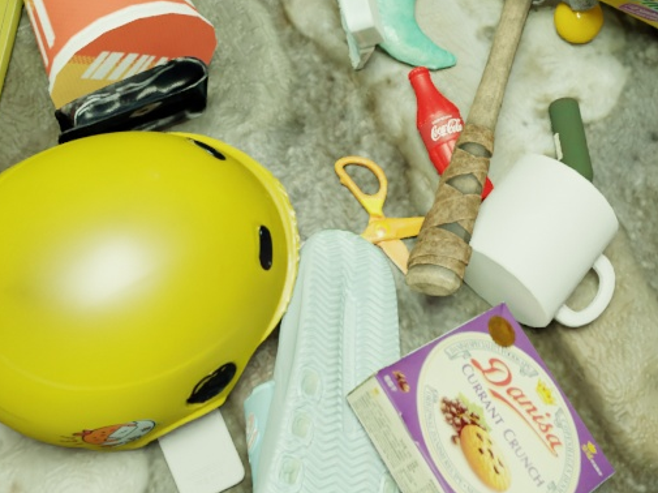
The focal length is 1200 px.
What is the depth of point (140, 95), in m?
0.856
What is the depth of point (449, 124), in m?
0.905
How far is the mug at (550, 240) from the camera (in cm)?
87.6
